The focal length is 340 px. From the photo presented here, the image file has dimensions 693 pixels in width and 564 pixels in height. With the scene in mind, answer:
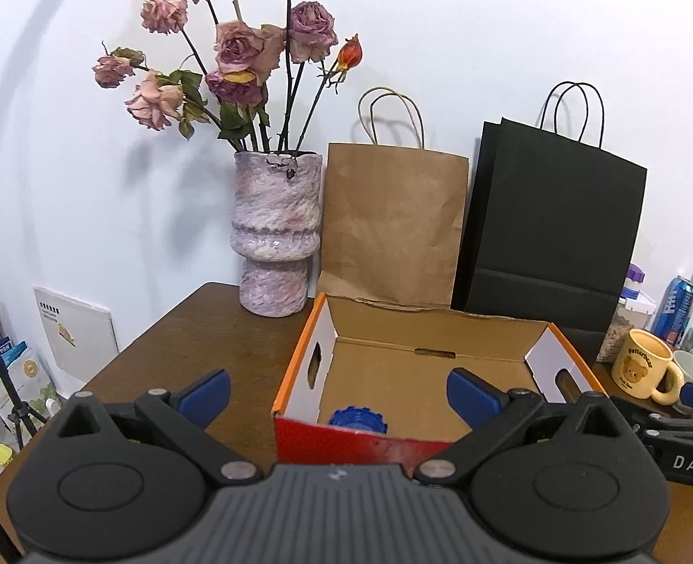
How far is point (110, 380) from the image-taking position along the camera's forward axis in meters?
0.32

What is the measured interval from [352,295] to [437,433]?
0.829 feet

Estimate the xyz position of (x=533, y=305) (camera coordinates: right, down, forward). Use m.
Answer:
(0.264, 0.031, 0.426)

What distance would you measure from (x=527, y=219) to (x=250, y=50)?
1.259 ft

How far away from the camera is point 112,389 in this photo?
1.001ft

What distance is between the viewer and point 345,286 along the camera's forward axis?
518 millimetres

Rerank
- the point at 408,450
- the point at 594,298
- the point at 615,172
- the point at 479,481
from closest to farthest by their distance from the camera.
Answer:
the point at 479,481 → the point at 408,450 → the point at 615,172 → the point at 594,298

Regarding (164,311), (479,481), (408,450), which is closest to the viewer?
(479,481)

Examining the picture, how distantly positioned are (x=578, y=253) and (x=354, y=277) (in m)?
0.33

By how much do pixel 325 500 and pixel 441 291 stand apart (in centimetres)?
45.5

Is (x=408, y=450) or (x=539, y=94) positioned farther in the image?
(x=539, y=94)

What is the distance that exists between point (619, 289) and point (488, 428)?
0.49 m

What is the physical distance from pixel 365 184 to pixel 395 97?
0.15 m

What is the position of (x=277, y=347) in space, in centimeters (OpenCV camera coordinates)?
(-9.1, 8.6, 43.5)

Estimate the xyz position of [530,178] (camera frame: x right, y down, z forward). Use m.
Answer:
(0.236, -0.133, 0.376)

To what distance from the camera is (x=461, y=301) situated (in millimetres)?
472

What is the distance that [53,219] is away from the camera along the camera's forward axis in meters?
0.66

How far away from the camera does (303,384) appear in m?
0.30

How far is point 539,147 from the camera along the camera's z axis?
0.36m

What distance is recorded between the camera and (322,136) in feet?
1.65

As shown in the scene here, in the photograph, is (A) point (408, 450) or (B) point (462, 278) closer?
(A) point (408, 450)

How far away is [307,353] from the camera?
327 mm
